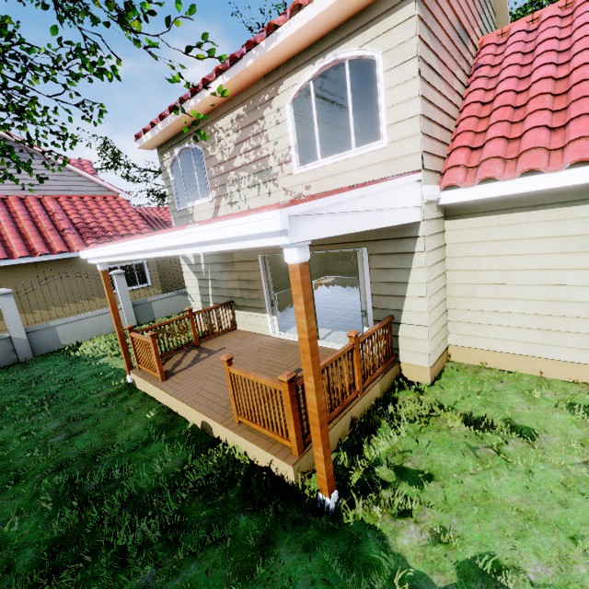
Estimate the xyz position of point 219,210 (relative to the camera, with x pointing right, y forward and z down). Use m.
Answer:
(-2.02, 7.94, -2.27)

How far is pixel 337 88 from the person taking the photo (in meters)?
5.06

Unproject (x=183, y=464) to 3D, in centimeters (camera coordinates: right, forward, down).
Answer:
(-154, 410, 236)

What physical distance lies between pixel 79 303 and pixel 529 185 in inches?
656

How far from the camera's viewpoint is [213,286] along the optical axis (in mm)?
9039

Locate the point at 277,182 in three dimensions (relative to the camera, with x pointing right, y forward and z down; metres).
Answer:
(-0.37, 6.37, -2.42)

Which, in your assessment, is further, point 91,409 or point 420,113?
point 91,409

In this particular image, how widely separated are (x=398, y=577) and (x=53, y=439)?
5.69 metres

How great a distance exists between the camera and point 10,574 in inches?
115

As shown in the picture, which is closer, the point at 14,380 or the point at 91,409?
the point at 91,409

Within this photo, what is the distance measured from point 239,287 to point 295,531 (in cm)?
599

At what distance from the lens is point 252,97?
6258mm

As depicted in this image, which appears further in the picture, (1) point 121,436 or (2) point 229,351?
(2) point 229,351

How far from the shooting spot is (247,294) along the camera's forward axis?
316 inches

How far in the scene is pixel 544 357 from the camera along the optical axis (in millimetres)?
4906

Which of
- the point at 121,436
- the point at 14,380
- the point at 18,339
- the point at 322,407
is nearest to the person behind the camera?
the point at 322,407

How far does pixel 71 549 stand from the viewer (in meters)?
3.10

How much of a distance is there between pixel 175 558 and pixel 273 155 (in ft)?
21.4

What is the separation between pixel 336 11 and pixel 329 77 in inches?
33.0

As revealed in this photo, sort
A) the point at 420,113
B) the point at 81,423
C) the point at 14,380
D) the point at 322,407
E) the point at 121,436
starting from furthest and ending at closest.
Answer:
the point at 14,380 → the point at 81,423 → the point at 121,436 → the point at 420,113 → the point at 322,407

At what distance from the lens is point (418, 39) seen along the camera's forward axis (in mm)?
4098

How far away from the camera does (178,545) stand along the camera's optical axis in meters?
3.00

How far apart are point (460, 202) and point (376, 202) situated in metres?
2.63
